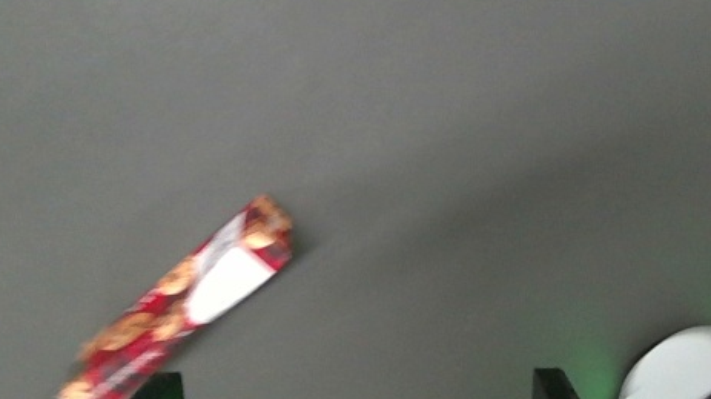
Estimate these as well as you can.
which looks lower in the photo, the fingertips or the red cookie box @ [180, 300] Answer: The fingertips are lower in the photo.
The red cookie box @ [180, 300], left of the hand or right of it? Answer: Left, that's it.
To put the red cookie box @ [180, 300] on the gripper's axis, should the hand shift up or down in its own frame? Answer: The gripper should go down.
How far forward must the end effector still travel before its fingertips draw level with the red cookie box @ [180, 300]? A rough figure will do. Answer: Around 37 cm to go.
